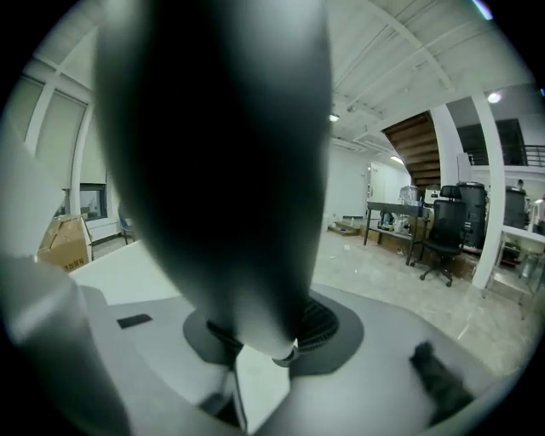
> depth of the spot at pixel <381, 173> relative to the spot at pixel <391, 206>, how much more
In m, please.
2.20 m, approximately.
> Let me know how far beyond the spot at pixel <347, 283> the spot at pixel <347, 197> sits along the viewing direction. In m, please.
The gap is 2.85 m.
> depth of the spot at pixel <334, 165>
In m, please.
About 3.82 m.
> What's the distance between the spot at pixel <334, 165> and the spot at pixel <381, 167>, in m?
Roughly 2.24 m in a straight line.
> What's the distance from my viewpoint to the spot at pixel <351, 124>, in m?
2.73 m, roughly.
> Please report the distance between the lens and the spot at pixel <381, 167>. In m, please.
About 3.96 m from the camera.
